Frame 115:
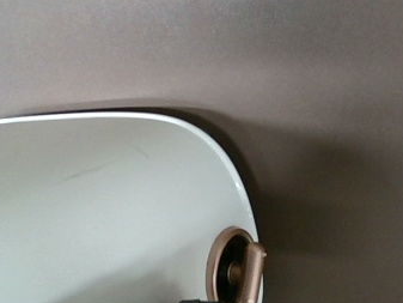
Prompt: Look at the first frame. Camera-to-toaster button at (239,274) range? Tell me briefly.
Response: 20.0 cm, roughly.

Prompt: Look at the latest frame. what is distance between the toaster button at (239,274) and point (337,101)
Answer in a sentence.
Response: That's roughly 8.7 cm.

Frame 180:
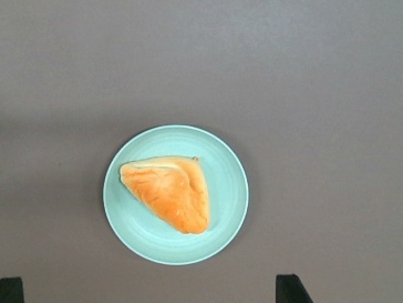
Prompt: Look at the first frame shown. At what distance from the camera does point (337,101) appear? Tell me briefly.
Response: Depth: 19.6 cm.

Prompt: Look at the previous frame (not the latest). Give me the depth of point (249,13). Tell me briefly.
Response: Close to 20.6 cm.

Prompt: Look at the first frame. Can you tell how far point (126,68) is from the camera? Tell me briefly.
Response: 25.4 cm, roughly.

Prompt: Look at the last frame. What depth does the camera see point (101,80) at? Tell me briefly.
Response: Estimated at 57.5 cm.

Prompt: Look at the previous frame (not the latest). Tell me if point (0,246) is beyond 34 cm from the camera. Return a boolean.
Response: false

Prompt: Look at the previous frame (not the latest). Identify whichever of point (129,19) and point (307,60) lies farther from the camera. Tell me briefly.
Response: Looks like point (129,19).

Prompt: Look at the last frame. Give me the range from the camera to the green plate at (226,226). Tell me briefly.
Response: Somewhere near 61.3 cm.

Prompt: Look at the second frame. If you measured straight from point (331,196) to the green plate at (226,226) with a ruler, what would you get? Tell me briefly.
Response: Roughly 15.8 cm in a straight line.

